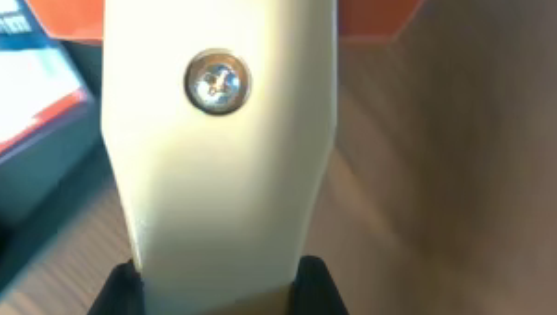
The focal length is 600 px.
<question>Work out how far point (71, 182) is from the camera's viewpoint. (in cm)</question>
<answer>29.0 centimetres</answer>
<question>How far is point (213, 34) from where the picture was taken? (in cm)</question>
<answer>8.3 centimetres</answer>
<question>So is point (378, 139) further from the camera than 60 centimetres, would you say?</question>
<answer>nope</answer>
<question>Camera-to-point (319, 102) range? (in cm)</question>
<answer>9.0 centimetres</answer>
